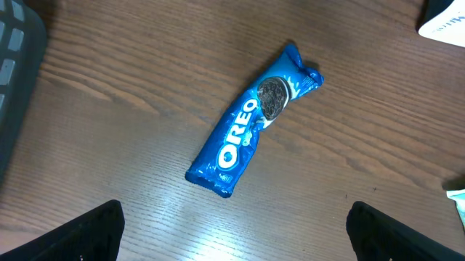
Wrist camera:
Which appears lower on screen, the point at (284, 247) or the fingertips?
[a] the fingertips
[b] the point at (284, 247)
[b] the point at (284, 247)
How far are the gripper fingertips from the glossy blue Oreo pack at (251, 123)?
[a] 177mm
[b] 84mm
[a] 177mm
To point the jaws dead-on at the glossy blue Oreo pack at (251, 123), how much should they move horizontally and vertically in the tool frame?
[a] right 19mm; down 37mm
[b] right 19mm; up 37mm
[a] right 19mm; down 37mm
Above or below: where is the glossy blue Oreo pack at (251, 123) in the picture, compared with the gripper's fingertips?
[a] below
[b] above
[b] above
